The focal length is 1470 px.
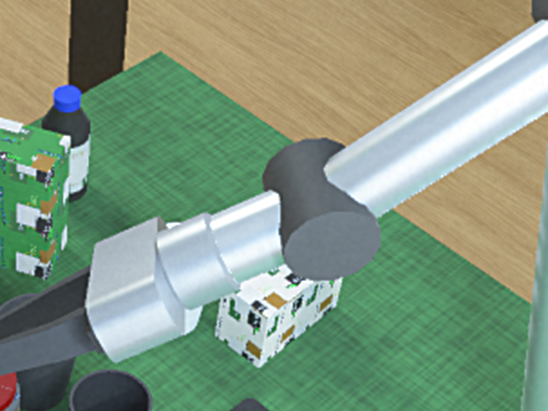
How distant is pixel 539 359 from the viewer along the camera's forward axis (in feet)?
3.754

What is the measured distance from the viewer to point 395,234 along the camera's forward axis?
1707 mm

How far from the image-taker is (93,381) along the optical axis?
1.379 meters

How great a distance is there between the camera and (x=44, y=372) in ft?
4.583

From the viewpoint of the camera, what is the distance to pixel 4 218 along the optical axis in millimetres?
1536
